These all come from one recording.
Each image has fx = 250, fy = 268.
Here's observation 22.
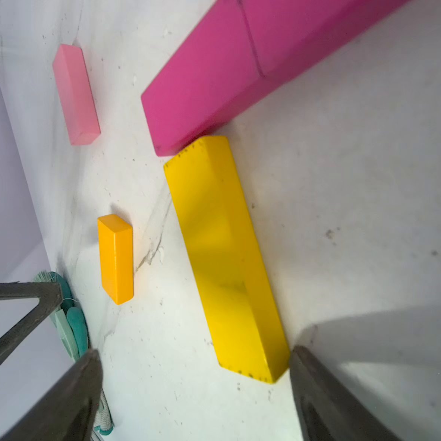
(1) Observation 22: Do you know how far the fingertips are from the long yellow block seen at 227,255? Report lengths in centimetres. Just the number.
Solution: 3.9
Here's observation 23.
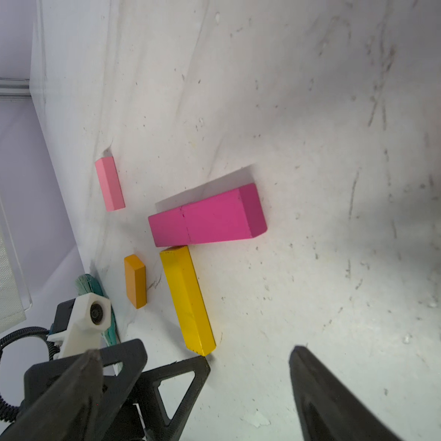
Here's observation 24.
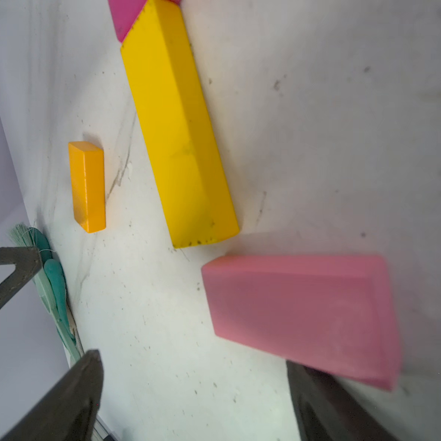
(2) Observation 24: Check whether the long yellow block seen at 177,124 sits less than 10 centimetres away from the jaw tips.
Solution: Yes
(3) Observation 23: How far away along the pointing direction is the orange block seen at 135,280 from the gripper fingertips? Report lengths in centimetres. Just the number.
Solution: 18.9
